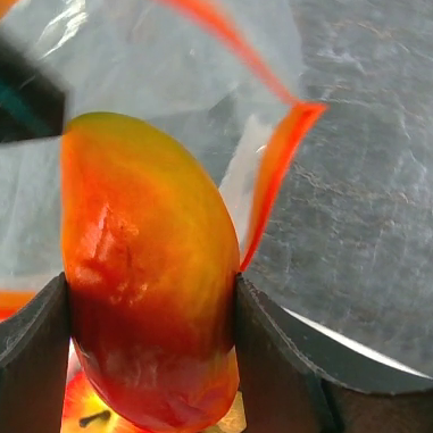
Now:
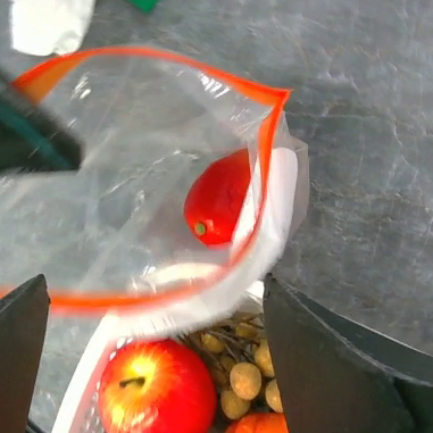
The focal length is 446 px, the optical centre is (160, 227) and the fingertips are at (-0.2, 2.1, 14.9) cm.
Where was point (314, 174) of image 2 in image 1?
[309, 166]
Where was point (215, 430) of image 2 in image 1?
out of view
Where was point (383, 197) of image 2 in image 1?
[386, 197]
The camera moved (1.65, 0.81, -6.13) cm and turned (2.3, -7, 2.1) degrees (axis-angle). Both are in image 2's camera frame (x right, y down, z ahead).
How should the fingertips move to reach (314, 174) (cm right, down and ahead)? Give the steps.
In image 1: (309, 166)
Lens distortion: small
Without the rotation = (309, 166) rotated by (-2.3, 7, -2.1) degrees = (369, 175)
Shift in x = 369 - 314 = 55 px
Pixels from centre = 369 - 160 = 209 px
Depth = (focal length · move right - pixels from centre · move ahead) / shift = (446 · 1.65 - 209 · (-6.13)) / 55 = (735.9 - (-1281.17)) / 55 = 2017.07 / 55 = 36.7 cm
Right of the camera = (x - centre x) · depth / focal length = (314 - 160) · 36.7 / 446 = 12.7 cm
Down from the camera = (y - centre y) · depth / focal length = (174 - 227) · 36.7 / 446 = -4.4 cm
From the fingertips = (right, down, depth) - fingertips = (12.7, -4.4, 36.7) - (-0.2, 2.1, 14.9) = (12.9, -6.5, 21.8) cm
Would the fingertips close on that exact spot? no
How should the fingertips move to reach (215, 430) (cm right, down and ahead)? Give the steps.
In image 1: out of view, so can't triangulate
Depth ≈ 33.7 cm
Right of the camera ≈ 4.2 cm
Down from the camera ≈ 15.5 cm
From the fingertips = (right, down, depth) - fingertips = (4.2, 15.5, 33.7) - (-0.2, 2.1, 14.9) = (4.4, 13.4, 18.8) cm
Would the fingertips close on that exact spot? no
